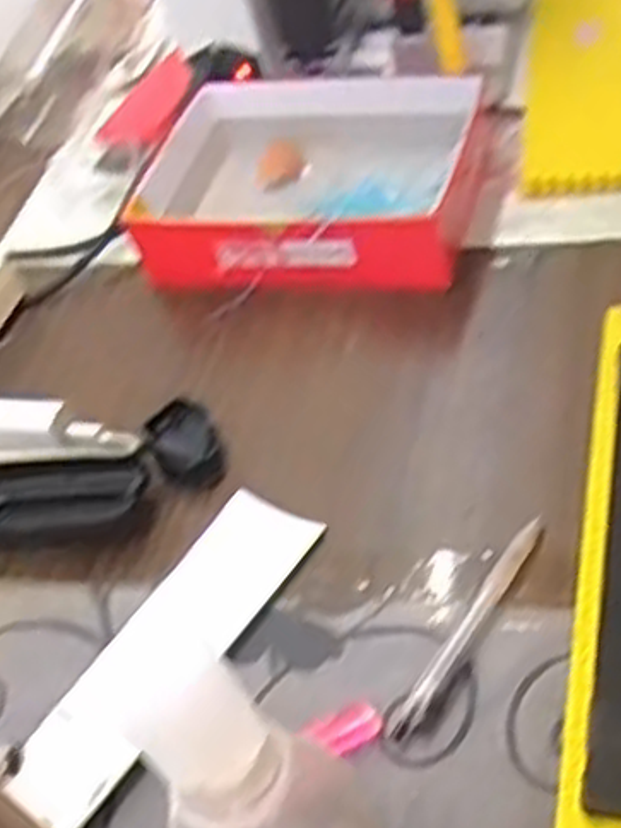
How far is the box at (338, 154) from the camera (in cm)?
71.2
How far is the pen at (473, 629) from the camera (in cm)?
50.3
